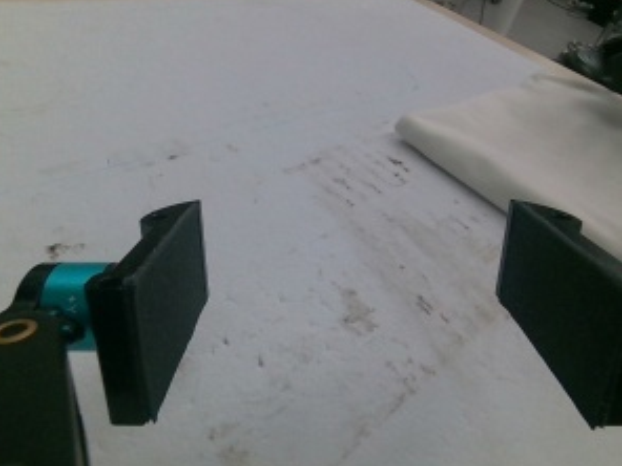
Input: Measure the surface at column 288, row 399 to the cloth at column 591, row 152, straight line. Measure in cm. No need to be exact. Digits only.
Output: 26
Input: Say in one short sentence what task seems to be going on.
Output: The open gripper may be about to handle a piece of fabric, though it isn't holding anything yet.
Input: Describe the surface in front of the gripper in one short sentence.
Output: It is a flat white surface with dark smudges and scuff marks.
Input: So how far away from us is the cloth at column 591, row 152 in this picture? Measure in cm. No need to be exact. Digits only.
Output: 29
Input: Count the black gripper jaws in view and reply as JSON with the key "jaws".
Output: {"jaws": 2}
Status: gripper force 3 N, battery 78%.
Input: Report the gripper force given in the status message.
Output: 3 N
